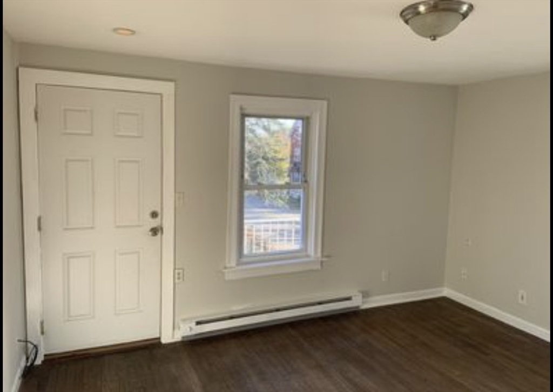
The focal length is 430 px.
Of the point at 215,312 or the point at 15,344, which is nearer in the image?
the point at 15,344

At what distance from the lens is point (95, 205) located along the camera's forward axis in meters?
3.12

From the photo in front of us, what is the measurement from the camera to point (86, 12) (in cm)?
212

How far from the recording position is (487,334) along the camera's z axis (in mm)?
3705

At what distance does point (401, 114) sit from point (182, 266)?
2.46m

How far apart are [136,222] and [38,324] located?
3.14 ft

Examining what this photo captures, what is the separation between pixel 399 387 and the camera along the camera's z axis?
2867mm

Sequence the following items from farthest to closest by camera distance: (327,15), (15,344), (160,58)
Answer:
(160,58) > (15,344) > (327,15)

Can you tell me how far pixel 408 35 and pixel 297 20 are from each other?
0.70 metres

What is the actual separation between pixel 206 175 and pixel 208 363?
4.61ft

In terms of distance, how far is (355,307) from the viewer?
4.10m

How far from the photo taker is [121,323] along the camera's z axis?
10.9 feet

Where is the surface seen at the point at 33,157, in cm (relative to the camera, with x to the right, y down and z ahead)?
(-163, -26, 291)

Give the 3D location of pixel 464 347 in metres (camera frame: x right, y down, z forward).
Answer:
(1.50, 1.21, 3.46)

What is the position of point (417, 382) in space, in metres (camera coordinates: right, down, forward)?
(0.95, 1.26, 2.94)

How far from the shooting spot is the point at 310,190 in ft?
12.8

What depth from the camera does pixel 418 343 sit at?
3.52m

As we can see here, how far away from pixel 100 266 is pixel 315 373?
1.74 metres

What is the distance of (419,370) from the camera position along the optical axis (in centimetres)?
311

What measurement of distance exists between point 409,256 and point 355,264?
64 centimetres

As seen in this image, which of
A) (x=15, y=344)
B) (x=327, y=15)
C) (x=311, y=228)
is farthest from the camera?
(x=311, y=228)

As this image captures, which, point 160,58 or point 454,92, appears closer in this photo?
point 160,58

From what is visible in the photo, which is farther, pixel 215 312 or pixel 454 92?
pixel 454 92
